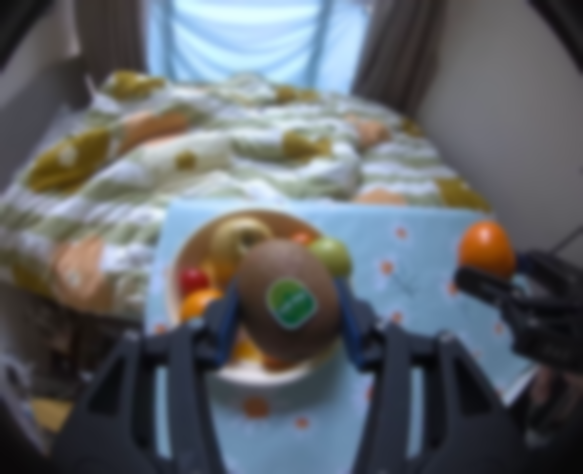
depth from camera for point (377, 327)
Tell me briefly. I'd say 7.4 cm.
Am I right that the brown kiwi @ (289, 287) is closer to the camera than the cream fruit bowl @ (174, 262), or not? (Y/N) Y
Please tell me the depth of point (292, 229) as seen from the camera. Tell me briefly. Looks like 27.8 cm.
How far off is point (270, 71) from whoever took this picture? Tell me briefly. Approximately 117.0 cm.
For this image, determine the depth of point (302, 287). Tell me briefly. Its depth is about 9.2 cm.
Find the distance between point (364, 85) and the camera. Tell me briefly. It's 116.1 cm away.
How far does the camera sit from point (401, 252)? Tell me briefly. Close to 31.1 cm.
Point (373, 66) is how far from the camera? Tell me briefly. Looks like 105.5 cm.
